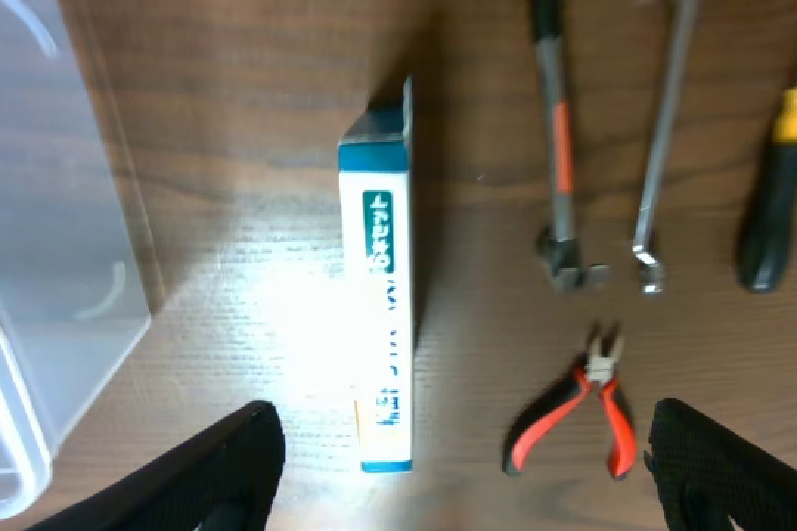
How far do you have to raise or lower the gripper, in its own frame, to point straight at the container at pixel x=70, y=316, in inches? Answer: down 2.0
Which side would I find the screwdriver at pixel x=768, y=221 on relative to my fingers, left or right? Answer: right
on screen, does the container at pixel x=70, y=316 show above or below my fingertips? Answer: above
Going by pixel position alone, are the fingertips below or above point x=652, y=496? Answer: above
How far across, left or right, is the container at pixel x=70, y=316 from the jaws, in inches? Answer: left 7.6
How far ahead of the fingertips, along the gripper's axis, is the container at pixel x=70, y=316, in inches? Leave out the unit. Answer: 5.1
